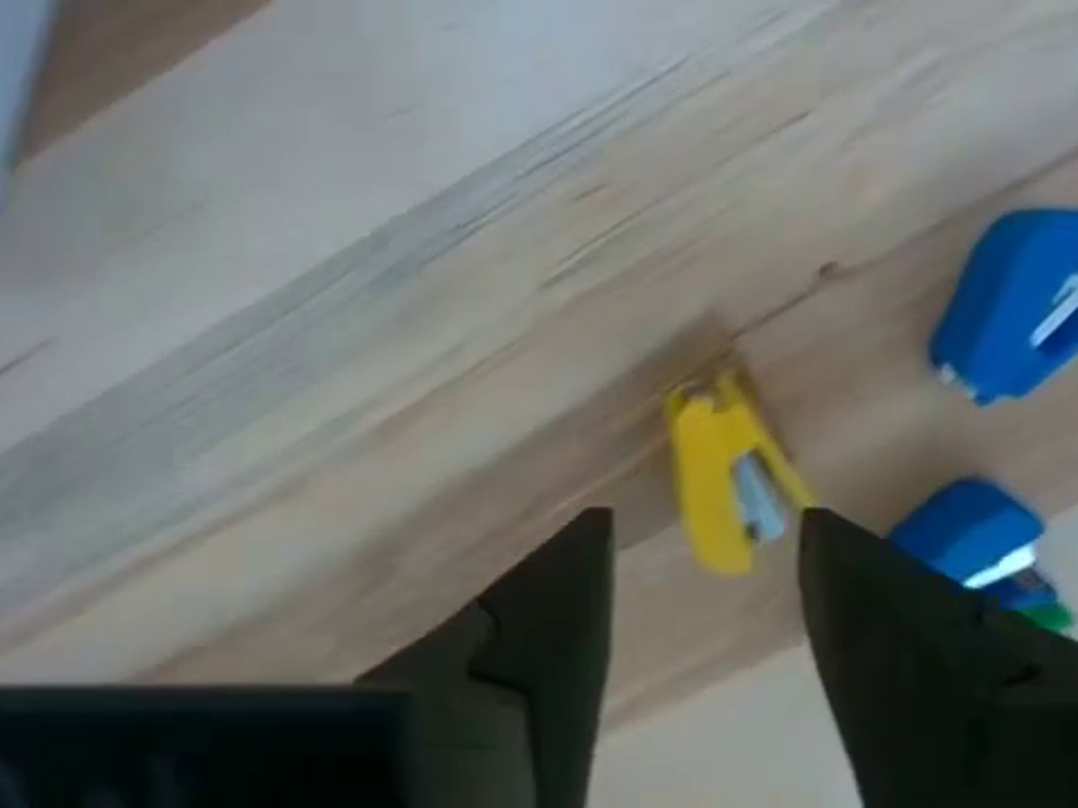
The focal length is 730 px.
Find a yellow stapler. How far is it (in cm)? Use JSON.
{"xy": [737, 479], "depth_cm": 14.8}
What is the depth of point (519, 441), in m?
0.159
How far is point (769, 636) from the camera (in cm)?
17.7
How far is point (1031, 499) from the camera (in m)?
0.170
